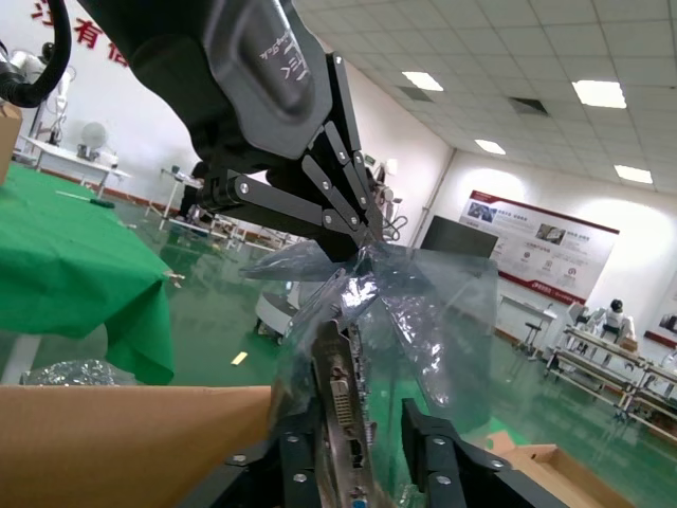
**Checking: how far is point (605, 395) from my camera right now? I need it in m. Use a full sentence.**
The camera's distance to point (605, 395) comes out to 5.91 meters.

**Checking: how far is point (657, 384) from my camera right now? I need it in m. Use a full sentence.**
The camera's distance to point (657, 384) comes out to 5.54 meters.

**Checking: how far is point (227, 351) from my camera right now? I need it in m. Use a full sentence.**
The camera's distance to point (227, 351) comes out to 2.65 meters.

**Checking: how far is point (550, 222) from my camera right now? I need it in m. Use a full sentence.**
The camera's distance to point (550, 222) comes out to 7.86 meters.

**Checking: how far is point (561, 73) from my camera right now? I need it in m. Use a full sentence.**
The camera's distance to point (561, 73) comes out to 5.11 meters.

